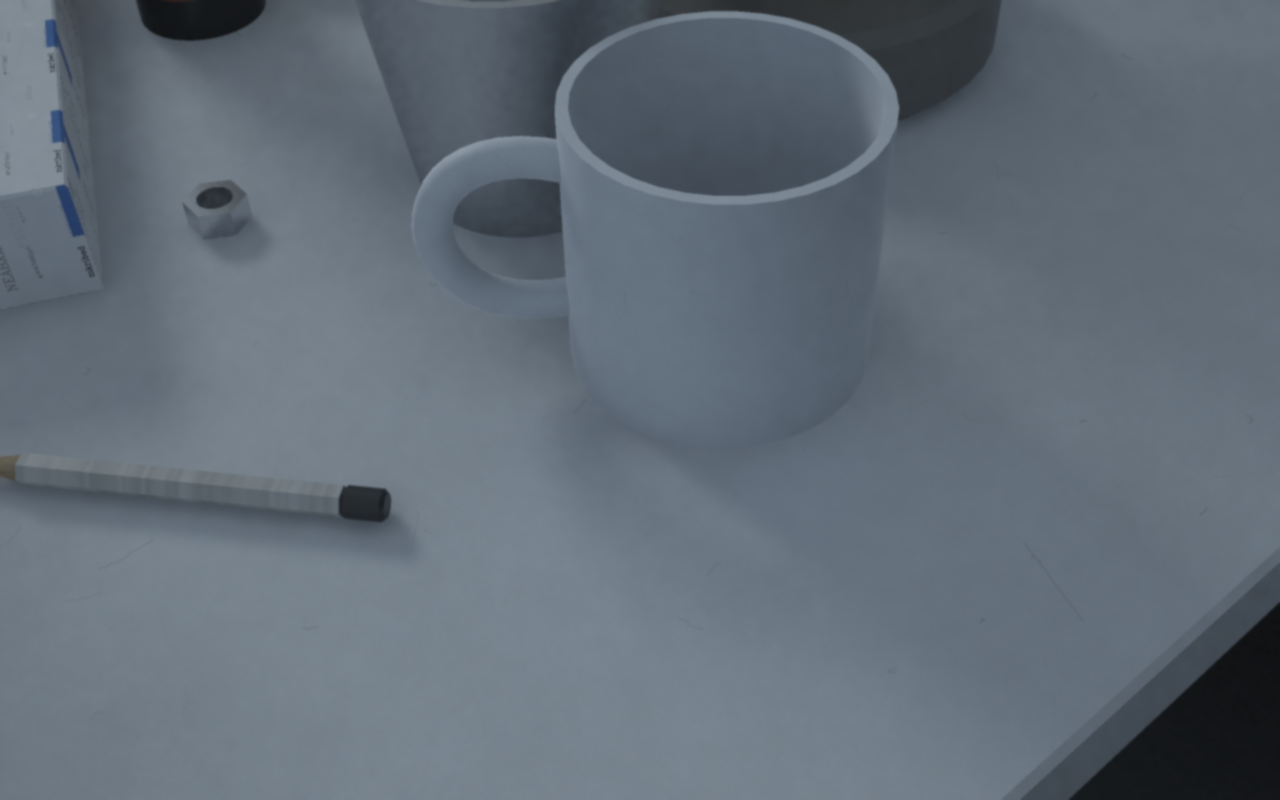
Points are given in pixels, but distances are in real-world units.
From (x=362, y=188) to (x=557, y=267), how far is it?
0.234 feet

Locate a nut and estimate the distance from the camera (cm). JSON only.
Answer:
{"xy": [217, 209], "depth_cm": 43.0}

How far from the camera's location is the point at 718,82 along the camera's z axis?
0.386 m

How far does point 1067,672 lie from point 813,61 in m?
0.159

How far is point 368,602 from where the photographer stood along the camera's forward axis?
1.114 feet

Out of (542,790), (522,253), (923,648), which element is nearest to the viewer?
(542,790)

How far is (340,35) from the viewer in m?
0.513

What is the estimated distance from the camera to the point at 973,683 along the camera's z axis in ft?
1.055

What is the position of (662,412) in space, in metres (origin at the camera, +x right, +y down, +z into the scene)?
(0.006, 0.003, 0.368)

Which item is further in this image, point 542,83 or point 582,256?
point 542,83

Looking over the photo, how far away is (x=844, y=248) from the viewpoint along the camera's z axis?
1.115ft

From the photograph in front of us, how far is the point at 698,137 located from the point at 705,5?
0.077 meters

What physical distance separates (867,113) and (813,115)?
23 mm

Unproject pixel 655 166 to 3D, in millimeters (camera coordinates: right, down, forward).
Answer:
(4, -62, 400)

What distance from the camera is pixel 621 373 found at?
14.44 inches

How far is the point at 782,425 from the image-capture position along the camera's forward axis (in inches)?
14.57

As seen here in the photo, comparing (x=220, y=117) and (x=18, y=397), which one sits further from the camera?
(x=220, y=117)

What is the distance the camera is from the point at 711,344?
1.140 ft
